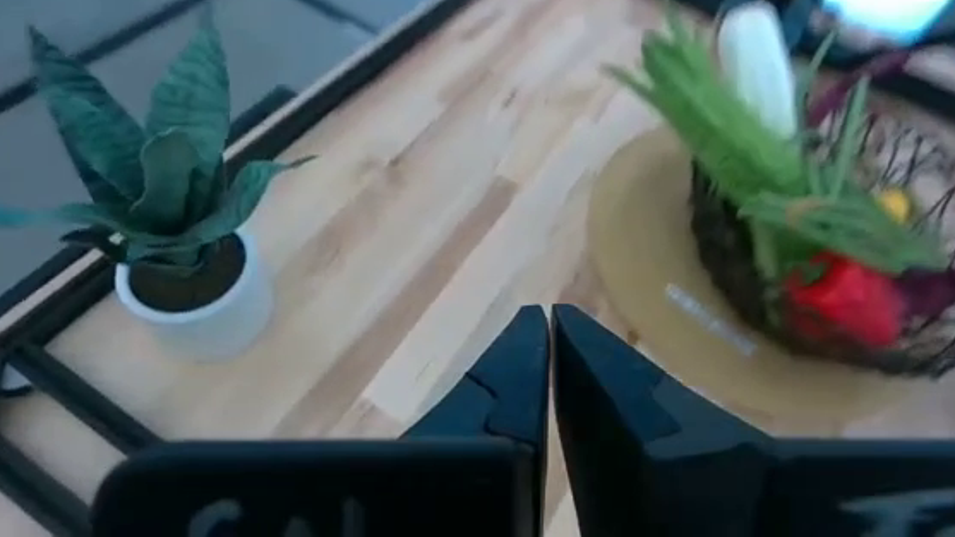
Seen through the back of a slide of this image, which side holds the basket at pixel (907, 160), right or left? Left.
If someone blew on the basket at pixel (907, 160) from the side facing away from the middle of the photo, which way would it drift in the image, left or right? Left.
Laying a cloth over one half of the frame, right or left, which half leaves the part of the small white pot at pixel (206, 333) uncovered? Right.
